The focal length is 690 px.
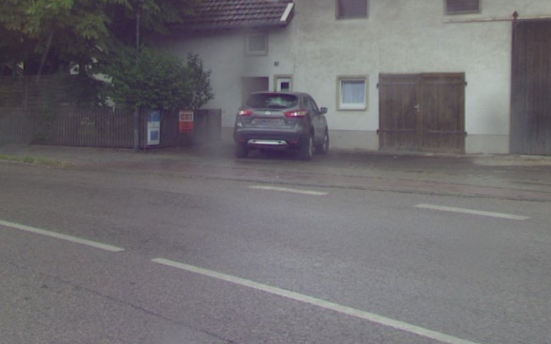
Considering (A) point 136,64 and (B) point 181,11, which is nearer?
(A) point 136,64

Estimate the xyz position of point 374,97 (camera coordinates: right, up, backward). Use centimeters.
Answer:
(286, 209, -1978)

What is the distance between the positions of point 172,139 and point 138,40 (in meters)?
3.12

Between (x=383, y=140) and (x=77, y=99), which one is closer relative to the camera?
(x=77, y=99)

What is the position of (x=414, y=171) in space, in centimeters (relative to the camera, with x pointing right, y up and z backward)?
(274, 3, -1377)

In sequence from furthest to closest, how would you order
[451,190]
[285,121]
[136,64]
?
[136,64] > [285,121] > [451,190]

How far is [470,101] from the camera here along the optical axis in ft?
61.9

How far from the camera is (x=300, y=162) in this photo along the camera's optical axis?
15871mm

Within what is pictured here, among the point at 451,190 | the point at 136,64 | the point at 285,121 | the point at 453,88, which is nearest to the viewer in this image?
the point at 451,190

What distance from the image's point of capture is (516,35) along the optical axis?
18.2 metres

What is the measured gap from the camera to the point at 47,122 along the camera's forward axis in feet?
60.6

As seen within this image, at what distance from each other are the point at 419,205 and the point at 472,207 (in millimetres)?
683

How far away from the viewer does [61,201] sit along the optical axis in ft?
32.4

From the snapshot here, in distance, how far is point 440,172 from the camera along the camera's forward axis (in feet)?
44.7

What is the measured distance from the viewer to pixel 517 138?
1843 centimetres

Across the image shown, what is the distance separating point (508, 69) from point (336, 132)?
16.6 ft

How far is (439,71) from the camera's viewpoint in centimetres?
1906

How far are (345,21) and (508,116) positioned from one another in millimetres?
5245

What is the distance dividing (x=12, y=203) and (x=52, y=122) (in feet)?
30.2

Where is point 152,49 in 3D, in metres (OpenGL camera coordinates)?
(-3.51, 3.40, -19.24)

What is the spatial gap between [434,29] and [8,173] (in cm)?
1177

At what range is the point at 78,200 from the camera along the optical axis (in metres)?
9.94

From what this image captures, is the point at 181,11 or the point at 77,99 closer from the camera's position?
the point at 77,99
